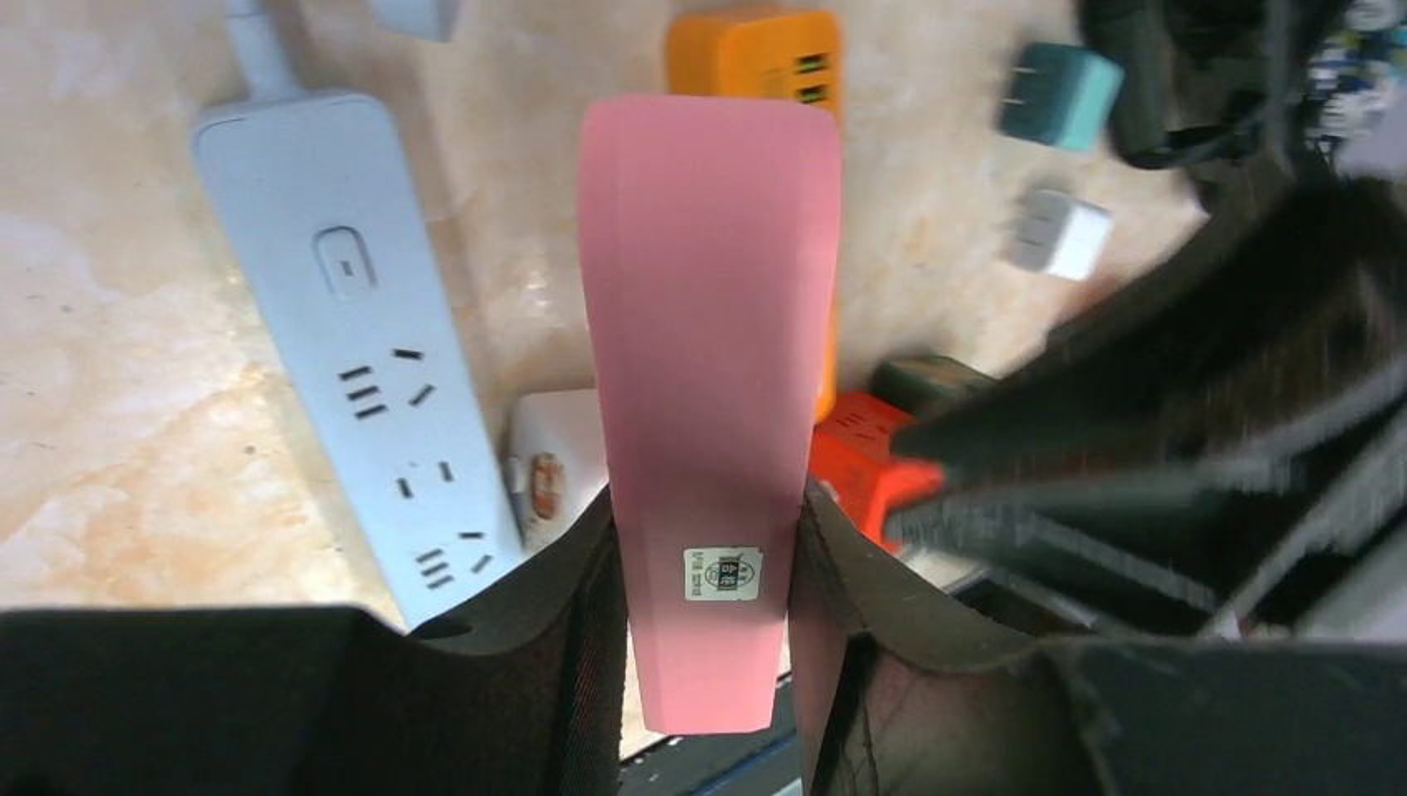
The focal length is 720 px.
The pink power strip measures one inch across.
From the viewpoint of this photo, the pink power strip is three inches away.
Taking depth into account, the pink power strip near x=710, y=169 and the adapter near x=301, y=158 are five inches apart.
